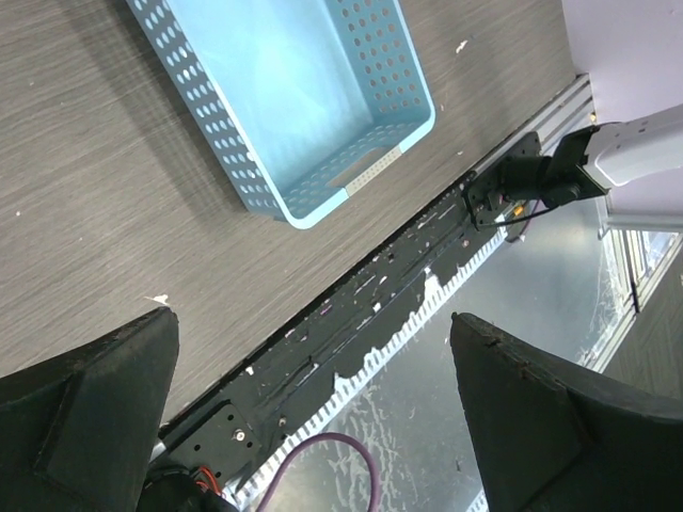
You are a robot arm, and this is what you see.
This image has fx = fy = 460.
**At what distance from the camera does pixel (52,349) appear? [inches]**
13.7

**How far from the camera would you say pixel (552,251) is? [inches]**
32.3

**So how far away from us is pixel (616,415) in this picture? [inches]**
2.7

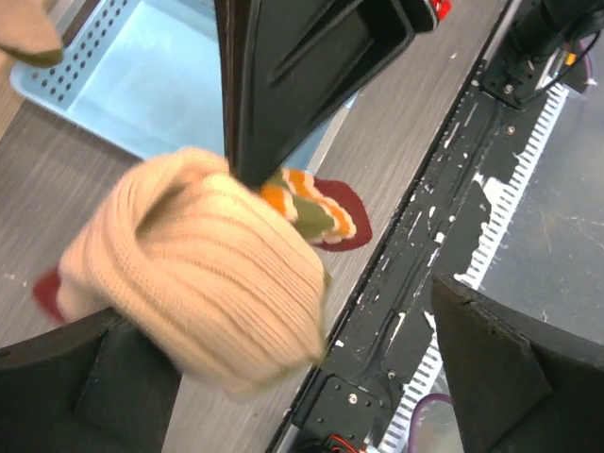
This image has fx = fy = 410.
**At what distance from the camera does pixel (19,190) appear? [inches]**
18.0

**How far from the camera would you say pixel (90,151) is? [inches]**
18.6

**So how far away from us is pixel (425,223) in this picture? [inches]**
19.7

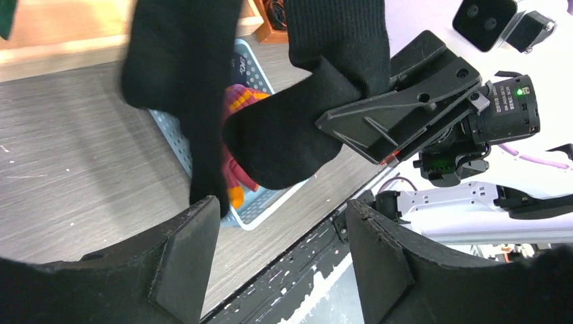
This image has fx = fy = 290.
**At what distance from the camera does pixel (292,265) appear? [inches]**
23.9

**How far from the camera would you say pixel (198,300) is? [inches]**
4.4

**So how far away from us is pixel (451,103) in this picture? [inches]**
8.5

